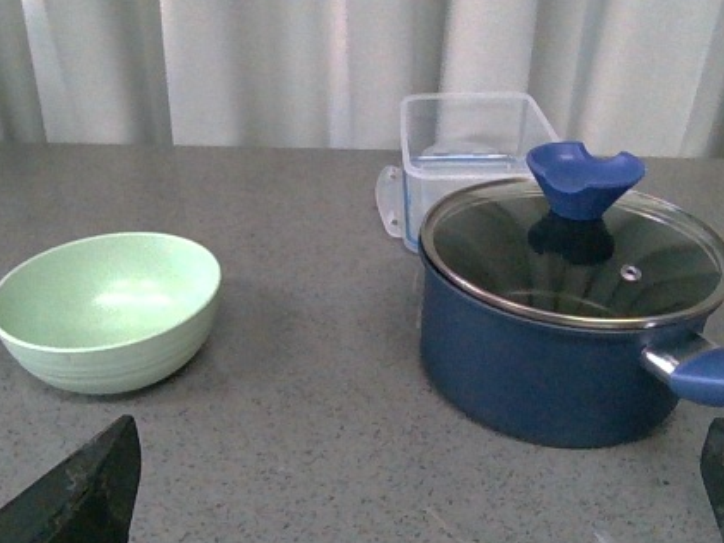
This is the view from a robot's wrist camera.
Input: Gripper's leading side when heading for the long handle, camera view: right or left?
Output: right
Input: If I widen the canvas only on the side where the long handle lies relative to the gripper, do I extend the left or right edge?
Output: right
